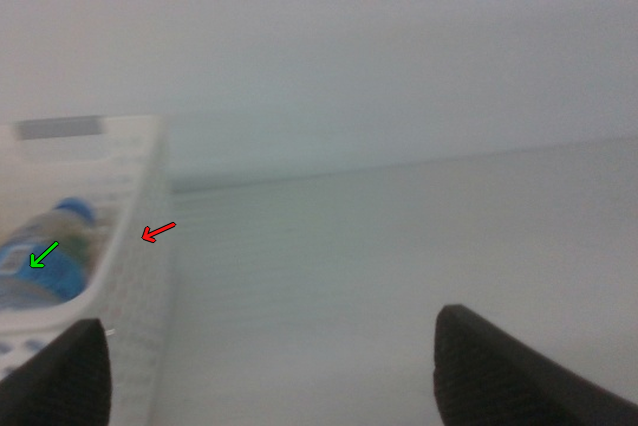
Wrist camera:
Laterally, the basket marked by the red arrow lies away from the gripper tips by 0.077 m to the left.
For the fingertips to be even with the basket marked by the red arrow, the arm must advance 0.215 m.
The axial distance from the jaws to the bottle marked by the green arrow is 0.205 m.
